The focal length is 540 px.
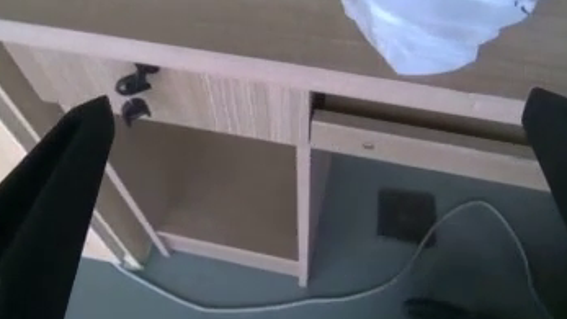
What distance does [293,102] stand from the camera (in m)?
0.478

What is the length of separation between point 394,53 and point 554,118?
0.260 meters

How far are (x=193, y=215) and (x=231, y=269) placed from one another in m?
0.153

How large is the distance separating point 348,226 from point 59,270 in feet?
3.383

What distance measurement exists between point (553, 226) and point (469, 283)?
0.225m

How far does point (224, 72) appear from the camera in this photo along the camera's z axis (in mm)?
428

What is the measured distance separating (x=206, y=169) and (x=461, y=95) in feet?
2.314

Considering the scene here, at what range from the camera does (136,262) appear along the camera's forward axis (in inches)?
41.18

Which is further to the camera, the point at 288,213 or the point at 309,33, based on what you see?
the point at 288,213

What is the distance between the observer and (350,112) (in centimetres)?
50.8

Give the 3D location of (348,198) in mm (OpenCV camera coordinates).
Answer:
(137, 84, 1136)

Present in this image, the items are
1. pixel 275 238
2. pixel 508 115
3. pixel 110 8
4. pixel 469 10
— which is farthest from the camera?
pixel 275 238

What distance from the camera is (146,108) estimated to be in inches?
19.51

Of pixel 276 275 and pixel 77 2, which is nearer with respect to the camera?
pixel 77 2

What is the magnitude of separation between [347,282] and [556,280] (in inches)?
15.79

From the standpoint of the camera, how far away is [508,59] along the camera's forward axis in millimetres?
406

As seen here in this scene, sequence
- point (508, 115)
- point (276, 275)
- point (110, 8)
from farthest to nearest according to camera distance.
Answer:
1. point (276, 275)
2. point (110, 8)
3. point (508, 115)

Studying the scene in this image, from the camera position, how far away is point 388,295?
1042mm

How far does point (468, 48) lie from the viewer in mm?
367

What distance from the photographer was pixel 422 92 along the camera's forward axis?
1.312 feet

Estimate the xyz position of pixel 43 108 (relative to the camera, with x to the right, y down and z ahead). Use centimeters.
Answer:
(-28.6, -6.0, 61.7)

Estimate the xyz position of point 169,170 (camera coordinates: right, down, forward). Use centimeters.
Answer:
(-21.1, 2.2, 97.2)

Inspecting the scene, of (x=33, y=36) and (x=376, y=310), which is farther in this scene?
(x=376, y=310)
